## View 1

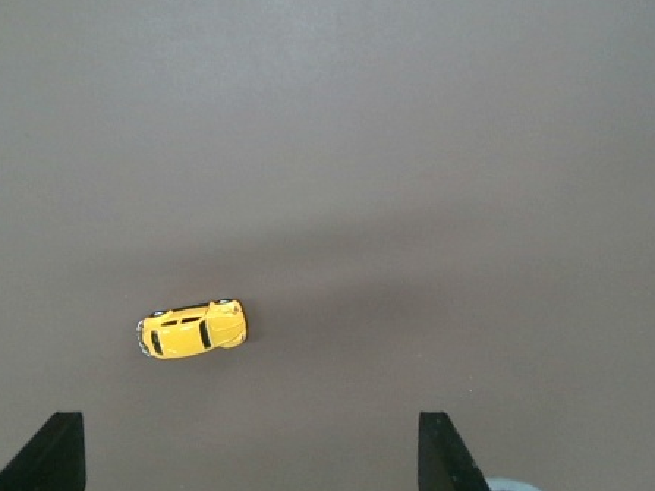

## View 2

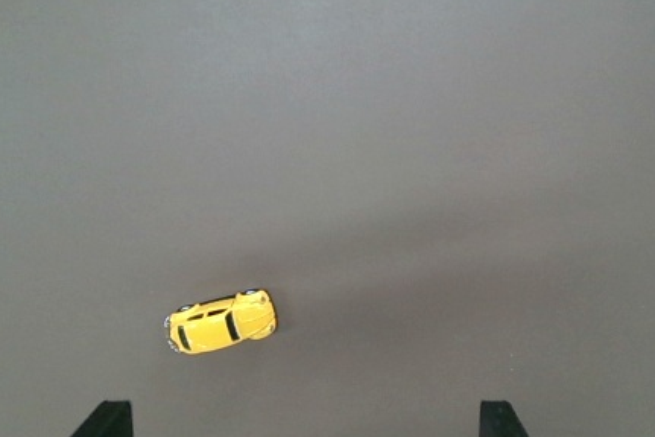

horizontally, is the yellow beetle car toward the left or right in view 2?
left
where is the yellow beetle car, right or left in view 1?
left
